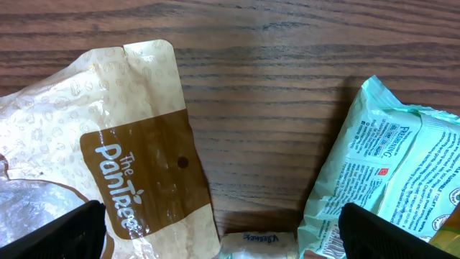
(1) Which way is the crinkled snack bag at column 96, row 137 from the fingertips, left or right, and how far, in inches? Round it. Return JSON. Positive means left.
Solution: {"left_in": 3}
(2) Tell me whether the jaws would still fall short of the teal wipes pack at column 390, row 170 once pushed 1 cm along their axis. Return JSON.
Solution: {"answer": true}
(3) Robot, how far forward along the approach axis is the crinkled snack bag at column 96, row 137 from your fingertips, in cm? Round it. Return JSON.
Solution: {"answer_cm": 4}
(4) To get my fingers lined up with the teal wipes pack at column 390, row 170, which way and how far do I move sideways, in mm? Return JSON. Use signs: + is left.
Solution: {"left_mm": -91}
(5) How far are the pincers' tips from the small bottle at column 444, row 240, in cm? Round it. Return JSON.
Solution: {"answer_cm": 14}
